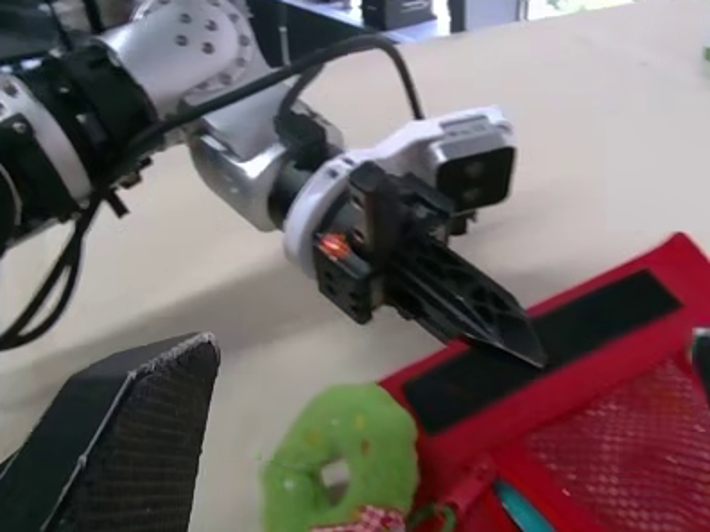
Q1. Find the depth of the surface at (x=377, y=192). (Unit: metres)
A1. 0.278

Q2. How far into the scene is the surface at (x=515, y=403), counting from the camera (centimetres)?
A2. 27.0

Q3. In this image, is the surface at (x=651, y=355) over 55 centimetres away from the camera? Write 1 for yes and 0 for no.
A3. 0

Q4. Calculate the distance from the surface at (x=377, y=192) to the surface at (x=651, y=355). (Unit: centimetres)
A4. 13.1

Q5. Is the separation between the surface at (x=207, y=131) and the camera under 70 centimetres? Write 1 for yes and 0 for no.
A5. 1

